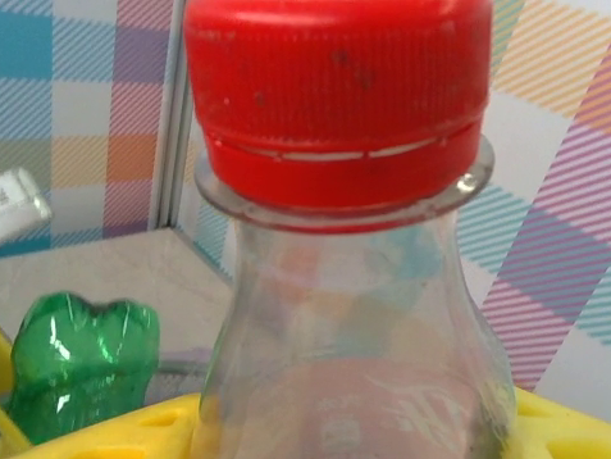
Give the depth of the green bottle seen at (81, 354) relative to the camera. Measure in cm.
Roughly 22.0cm from the viewpoint.
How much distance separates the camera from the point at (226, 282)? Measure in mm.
I'd say 856mm.
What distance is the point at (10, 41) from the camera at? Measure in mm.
Approximately 674mm.
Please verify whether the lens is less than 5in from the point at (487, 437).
Yes.
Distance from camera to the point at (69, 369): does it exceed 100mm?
Yes.
